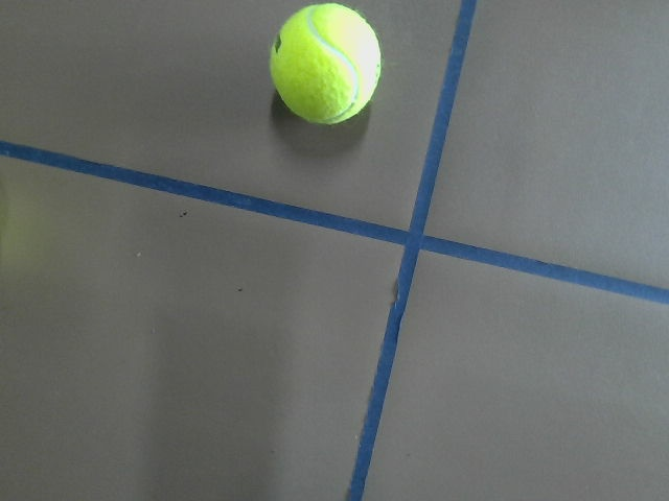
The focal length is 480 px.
**Can you tell if the surface at 616,113 is more than 67 cm away from the camera?**
No

**In this picture, how far from the camera is the surface at 597,122? Tell me briefly.**
Approximately 33.3 cm.

**distance camera the surface at 659,319
Tell me briefly.**
Roughly 33.7 cm.

